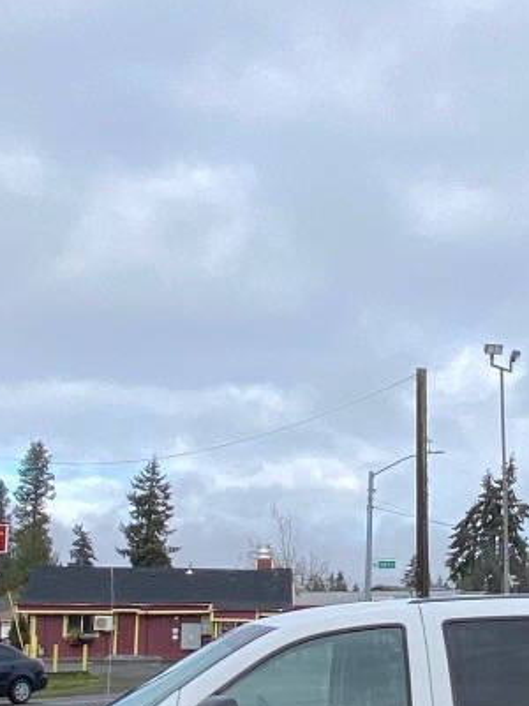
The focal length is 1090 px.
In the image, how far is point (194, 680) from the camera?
4.34 m

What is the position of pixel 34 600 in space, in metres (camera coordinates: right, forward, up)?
(-12.74, 60.46, -13.98)

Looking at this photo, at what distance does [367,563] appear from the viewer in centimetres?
4064

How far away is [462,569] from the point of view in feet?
245

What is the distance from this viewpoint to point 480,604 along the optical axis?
4.76 m

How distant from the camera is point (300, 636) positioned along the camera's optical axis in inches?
176

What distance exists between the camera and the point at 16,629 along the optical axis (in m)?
61.1

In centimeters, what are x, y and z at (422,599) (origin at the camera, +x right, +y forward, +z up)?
(71, 478, -112)

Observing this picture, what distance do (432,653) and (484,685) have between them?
9.9 inches

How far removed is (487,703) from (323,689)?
0.70m

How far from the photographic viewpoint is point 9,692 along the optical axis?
26.3m

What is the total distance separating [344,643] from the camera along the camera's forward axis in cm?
449

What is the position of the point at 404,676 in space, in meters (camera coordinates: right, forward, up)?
(0.58, 4.41, -1.36)

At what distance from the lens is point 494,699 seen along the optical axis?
173 inches

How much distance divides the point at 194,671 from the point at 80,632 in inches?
2229
